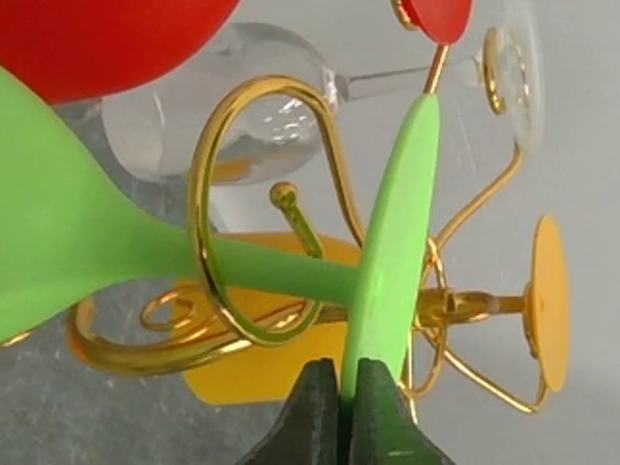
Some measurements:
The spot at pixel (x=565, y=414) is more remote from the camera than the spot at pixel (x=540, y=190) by 214 millimetres.
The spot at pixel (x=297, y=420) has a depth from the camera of 110 millimetres.
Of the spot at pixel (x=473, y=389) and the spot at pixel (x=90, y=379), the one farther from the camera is the spot at pixel (x=473, y=389).
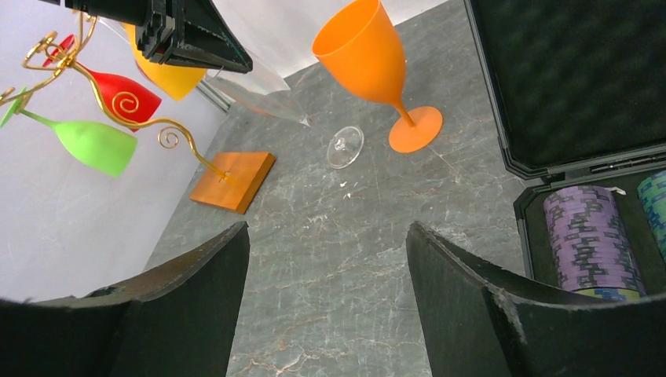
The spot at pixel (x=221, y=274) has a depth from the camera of 109 millimetres.
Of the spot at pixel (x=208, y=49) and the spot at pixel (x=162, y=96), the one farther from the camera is the spot at pixel (x=162, y=96).
